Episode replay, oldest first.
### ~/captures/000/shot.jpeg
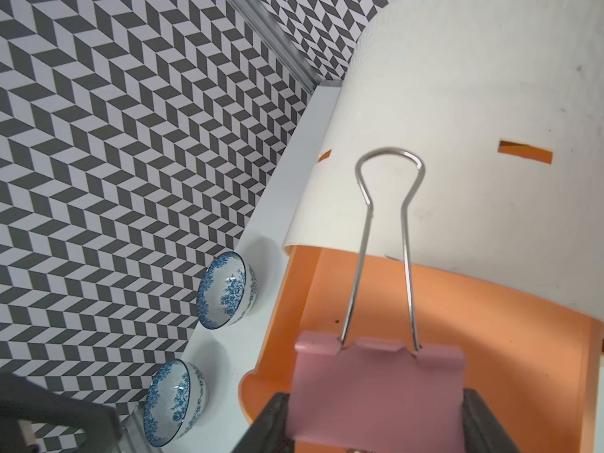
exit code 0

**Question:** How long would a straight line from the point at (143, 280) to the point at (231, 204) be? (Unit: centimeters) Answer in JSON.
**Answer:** {"answer_cm": 20.3}

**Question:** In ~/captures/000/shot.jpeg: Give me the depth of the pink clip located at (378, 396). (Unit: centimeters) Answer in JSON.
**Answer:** {"answer_cm": 7.9}

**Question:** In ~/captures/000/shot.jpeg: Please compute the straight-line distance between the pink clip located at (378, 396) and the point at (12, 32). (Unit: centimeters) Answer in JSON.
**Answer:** {"answer_cm": 55.7}

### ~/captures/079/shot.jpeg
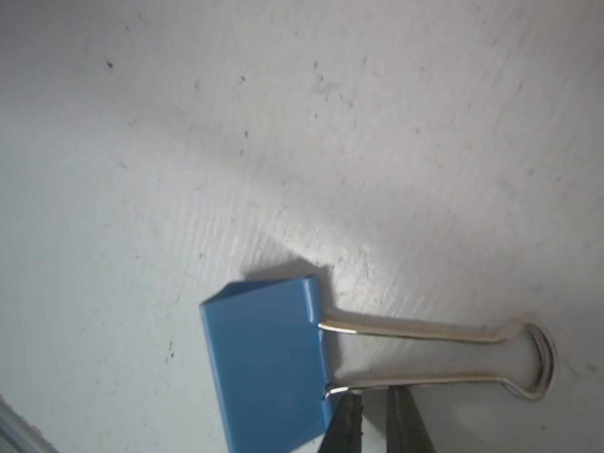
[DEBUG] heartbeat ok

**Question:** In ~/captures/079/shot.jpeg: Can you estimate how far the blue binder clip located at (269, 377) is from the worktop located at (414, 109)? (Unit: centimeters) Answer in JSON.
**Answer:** {"answer_cm": 8.2}

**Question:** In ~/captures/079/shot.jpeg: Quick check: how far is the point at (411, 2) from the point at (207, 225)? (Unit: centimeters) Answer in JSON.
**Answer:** {"answer_cm": 8.7}

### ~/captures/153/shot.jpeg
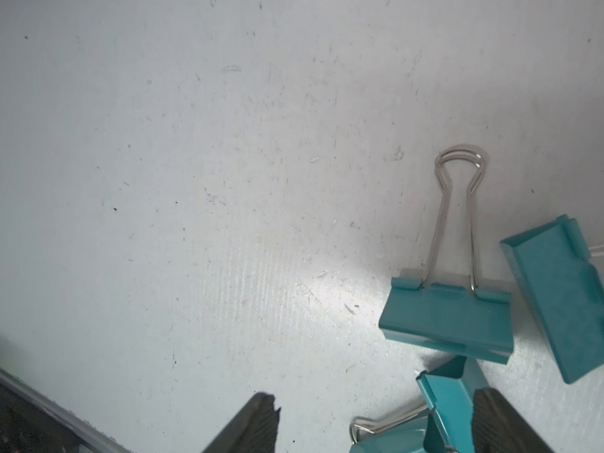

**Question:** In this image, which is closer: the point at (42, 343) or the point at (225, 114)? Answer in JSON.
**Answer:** {"answer": "point at (225, 114)"}

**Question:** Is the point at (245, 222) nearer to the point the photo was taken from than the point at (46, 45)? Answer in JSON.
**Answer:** {"answer": true}

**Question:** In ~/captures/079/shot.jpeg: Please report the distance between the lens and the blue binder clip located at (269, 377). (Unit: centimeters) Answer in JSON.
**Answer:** {"answer_cm": 9.2}

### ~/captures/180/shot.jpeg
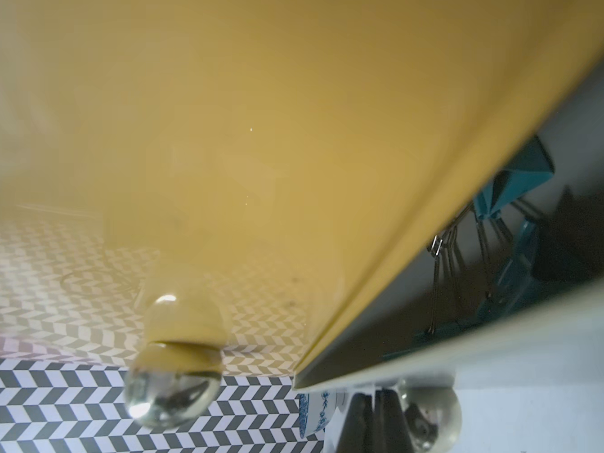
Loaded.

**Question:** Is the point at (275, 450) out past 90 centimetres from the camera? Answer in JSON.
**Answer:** {"answer": false}

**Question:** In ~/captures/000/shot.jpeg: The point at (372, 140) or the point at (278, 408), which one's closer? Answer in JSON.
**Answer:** {"answer": "point at (278, 408)"}

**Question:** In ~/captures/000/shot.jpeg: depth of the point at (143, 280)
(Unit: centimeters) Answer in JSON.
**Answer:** {"answer_cm": 59.7}

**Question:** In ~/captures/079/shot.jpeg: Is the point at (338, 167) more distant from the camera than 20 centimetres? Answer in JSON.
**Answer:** {"answer": false}

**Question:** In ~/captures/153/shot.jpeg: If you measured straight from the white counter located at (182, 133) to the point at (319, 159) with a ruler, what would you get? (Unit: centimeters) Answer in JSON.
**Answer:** {"answer_cm": 8.6}

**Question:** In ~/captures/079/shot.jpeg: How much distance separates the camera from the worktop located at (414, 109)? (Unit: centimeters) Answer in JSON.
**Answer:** {"answer_cm": 7.7}

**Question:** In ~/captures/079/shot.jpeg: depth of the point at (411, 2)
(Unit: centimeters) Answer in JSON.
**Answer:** {"answer_cm": 7.3}

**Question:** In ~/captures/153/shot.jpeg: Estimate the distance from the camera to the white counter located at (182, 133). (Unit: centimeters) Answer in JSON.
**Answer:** {"answer_cm": 17.9}

